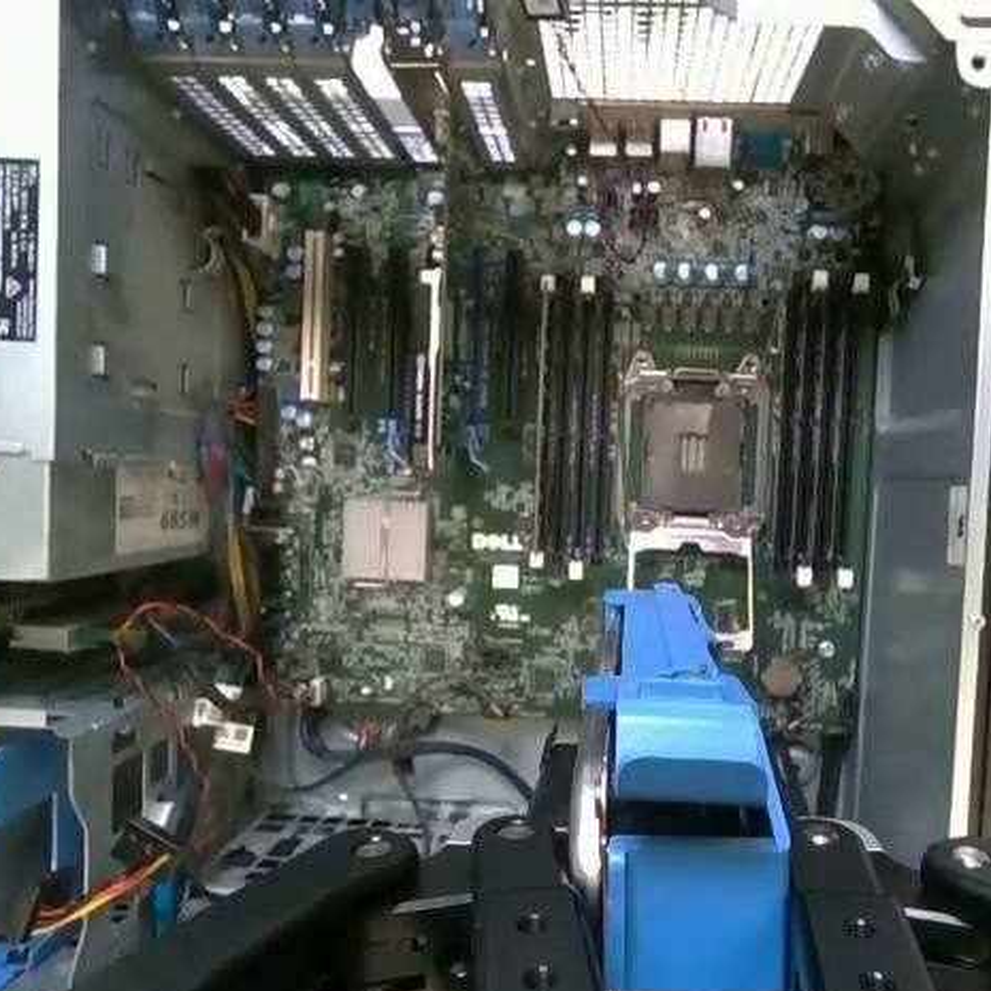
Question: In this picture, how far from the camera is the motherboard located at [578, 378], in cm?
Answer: ~44.0 cm

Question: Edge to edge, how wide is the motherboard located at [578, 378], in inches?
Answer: ~12.5 in

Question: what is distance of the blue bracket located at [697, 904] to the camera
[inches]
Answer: ~4.1 in

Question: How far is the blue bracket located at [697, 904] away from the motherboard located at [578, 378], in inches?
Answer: ~14.1 in

